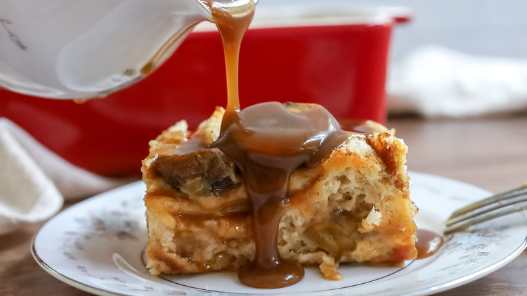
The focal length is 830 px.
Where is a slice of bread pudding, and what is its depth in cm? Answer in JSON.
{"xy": [310, 221], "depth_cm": 28.3}
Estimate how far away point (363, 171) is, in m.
0.275
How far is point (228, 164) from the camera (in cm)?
27.2
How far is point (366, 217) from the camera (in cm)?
27.9
